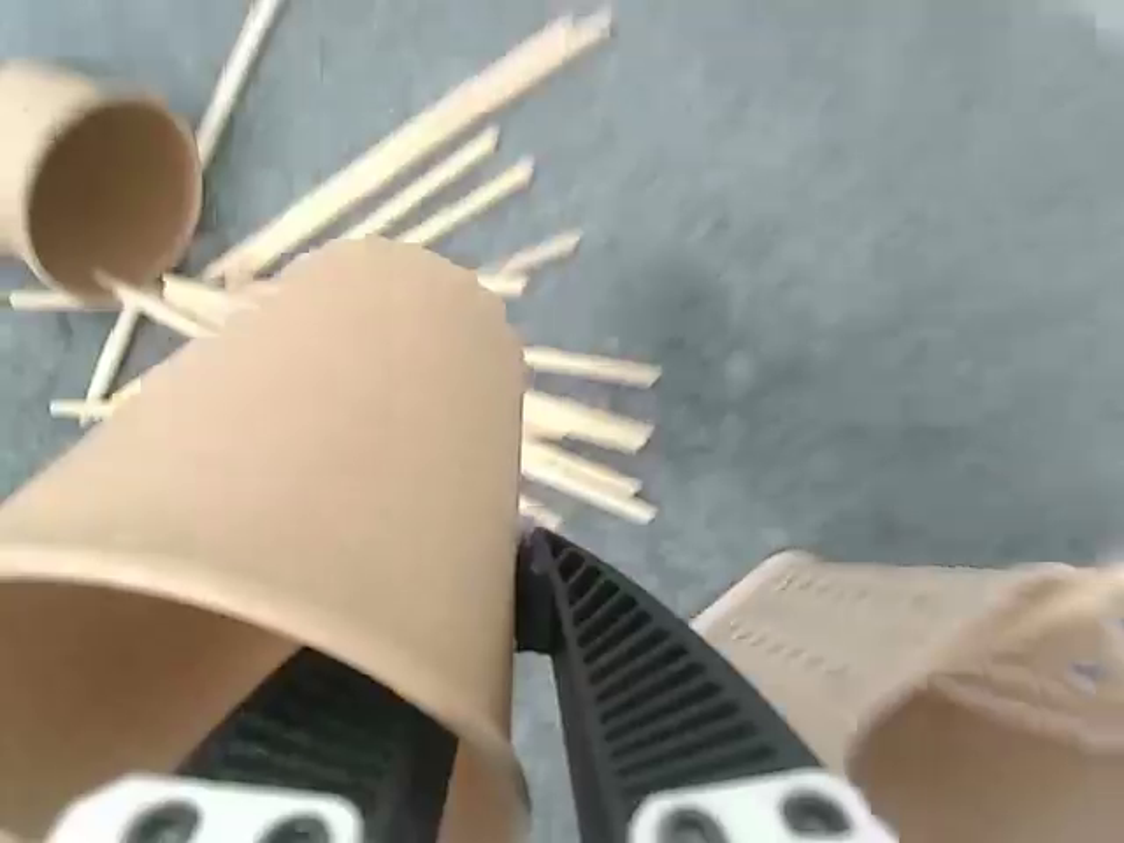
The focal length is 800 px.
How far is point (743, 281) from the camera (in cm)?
34.7
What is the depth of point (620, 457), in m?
0.332
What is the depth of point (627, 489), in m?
0.328
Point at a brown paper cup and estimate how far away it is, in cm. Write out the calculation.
Pixel: (99, 167)
Endpoints: (100, 90), (100, 299)
Span in pixels = 299 - 90 = 209 px
Real span ≈ 7.9 cm
Distance = focal length * real span / span in pixels = 800 * 7.9 / 209 = 30.2 cm
